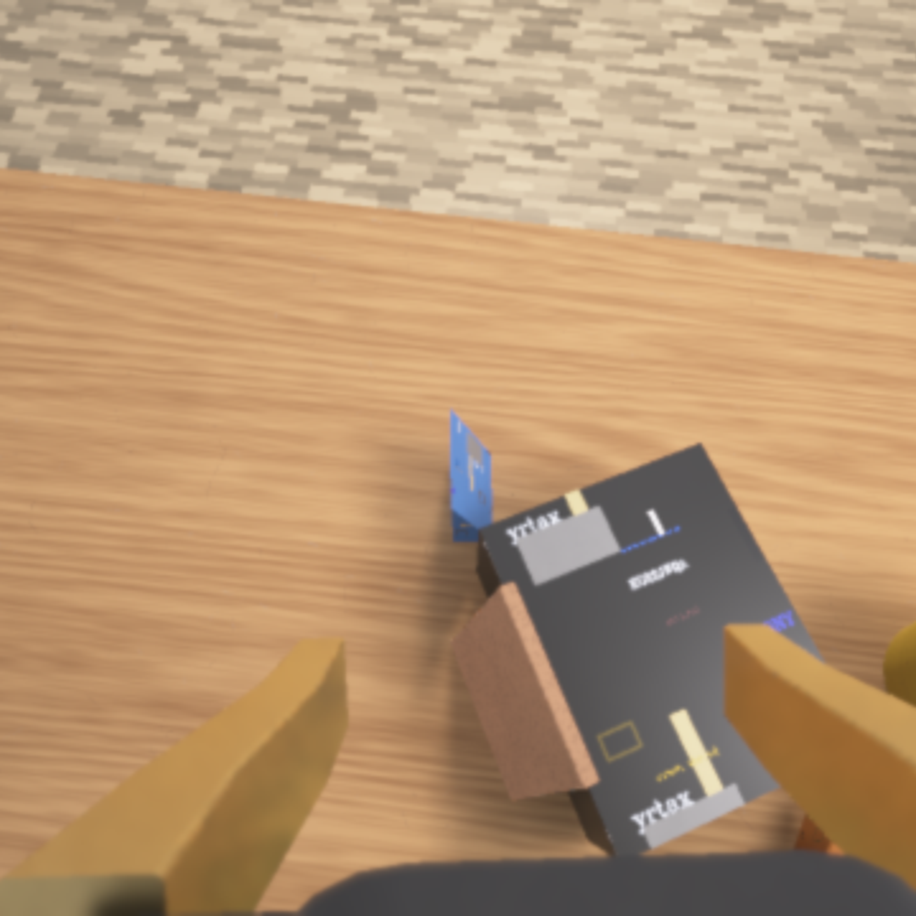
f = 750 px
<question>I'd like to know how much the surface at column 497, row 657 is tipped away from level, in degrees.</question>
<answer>76</answer>
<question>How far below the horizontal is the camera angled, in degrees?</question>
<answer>68</answer>
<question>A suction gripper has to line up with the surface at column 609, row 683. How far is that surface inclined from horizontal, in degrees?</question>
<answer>0</answer>
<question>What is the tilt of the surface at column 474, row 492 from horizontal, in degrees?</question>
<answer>70</answer>
